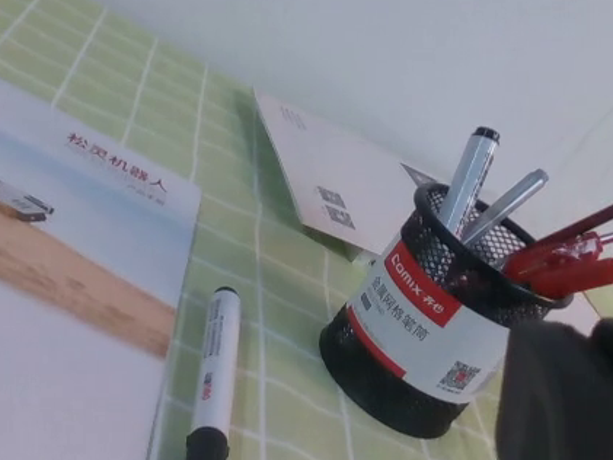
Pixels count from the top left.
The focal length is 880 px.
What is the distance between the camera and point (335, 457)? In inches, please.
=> about 15.8 in
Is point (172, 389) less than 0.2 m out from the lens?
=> no
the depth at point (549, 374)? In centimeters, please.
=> about 9.8 cm
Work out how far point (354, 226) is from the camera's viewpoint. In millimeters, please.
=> about 585 mm
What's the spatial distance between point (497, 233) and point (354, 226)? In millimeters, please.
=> about 142 mm
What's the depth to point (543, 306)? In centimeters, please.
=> about 41.5 cm
